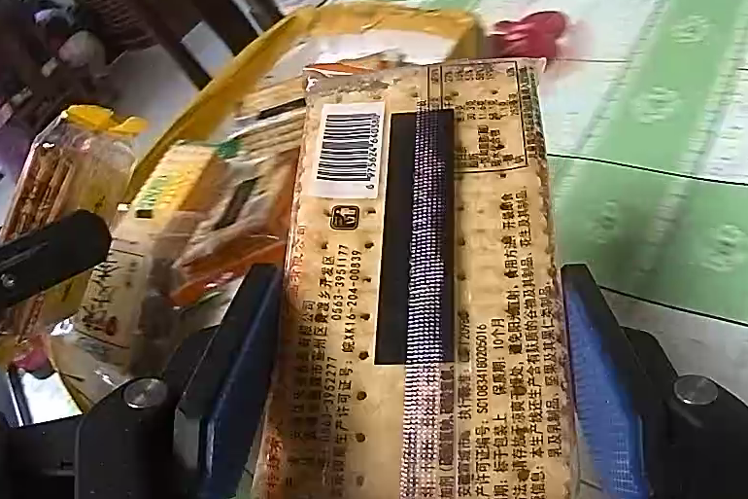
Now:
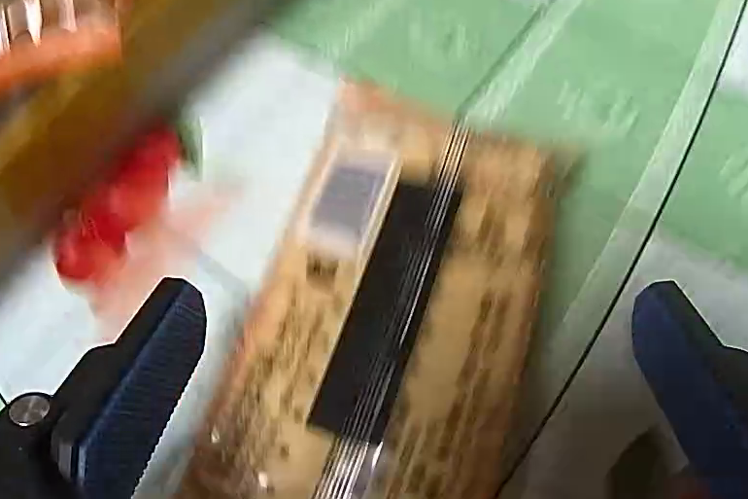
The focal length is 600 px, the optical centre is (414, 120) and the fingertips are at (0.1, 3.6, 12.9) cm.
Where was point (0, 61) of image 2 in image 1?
[218, 266]
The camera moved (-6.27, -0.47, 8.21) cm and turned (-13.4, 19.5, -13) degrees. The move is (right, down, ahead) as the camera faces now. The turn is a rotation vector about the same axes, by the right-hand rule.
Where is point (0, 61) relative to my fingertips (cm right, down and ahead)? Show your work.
Match in image 1: (218, 266)
Lens distortion: too large to triangulate
Estimated depth ≈ 13.6 cm
Right of the camera ≈ -11.4 cm
Down from the camera ≈ -1.6 cm
From the fingertips = (right, down, depth) - fingertips = (-11.4, -1.6, 13.6) - (0.1, 3.6, 12.9) = (-11.5, -5.2, 0.7) cm
If I closed now, would that point be between the fingertips? no
